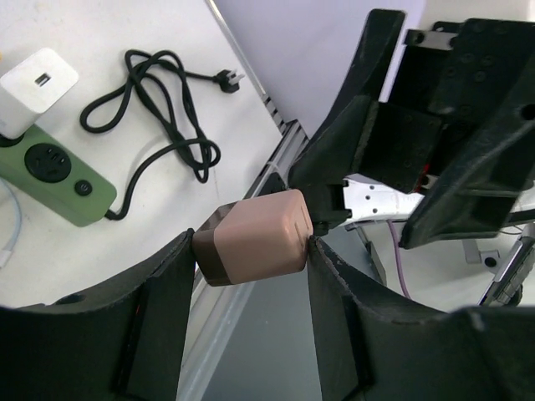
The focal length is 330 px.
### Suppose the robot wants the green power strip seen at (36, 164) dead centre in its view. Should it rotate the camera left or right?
Left.

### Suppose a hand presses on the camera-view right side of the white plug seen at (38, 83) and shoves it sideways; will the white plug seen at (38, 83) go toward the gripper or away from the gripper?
Away from the gripper.

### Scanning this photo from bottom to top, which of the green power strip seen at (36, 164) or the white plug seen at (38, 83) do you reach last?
The white plug.

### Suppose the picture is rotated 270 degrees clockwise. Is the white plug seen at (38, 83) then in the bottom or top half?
Bottom.

